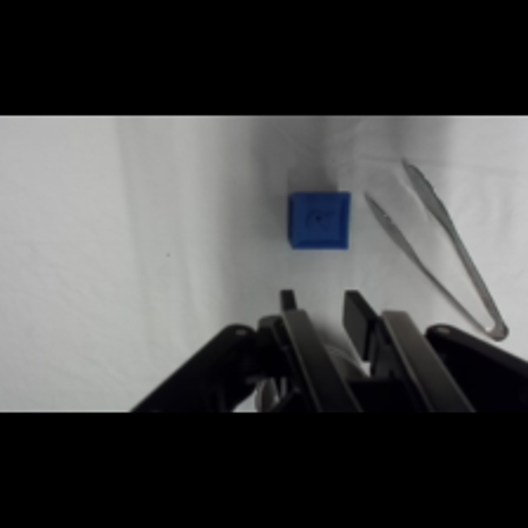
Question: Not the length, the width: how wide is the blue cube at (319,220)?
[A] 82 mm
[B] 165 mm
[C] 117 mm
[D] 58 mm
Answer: [D] 58 mm

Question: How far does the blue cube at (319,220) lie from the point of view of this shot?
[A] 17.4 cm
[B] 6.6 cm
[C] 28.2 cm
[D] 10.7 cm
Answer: [C] 28.2 cm

